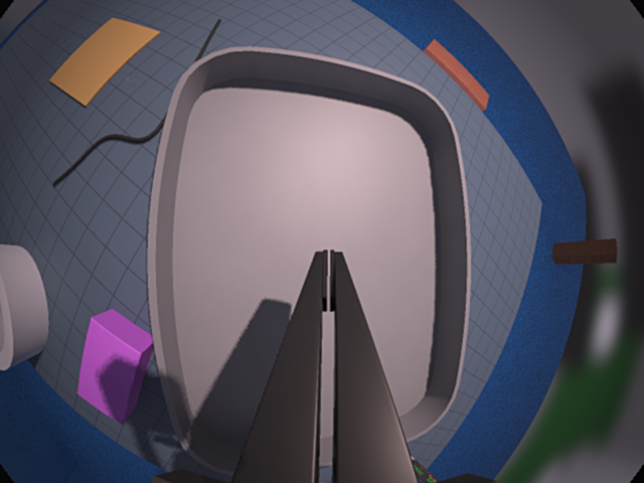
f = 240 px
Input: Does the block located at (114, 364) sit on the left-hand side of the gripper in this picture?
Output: Yes.
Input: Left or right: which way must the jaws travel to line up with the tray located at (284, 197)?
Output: Easy: left.
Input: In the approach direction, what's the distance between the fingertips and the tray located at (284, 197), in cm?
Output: Looks like 6.0 cm.
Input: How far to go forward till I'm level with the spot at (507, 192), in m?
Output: Something like 0.152 m.
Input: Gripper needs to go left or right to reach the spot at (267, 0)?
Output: The answer is left.
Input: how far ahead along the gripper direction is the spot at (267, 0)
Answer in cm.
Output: 25.6 cm along the approach axis.
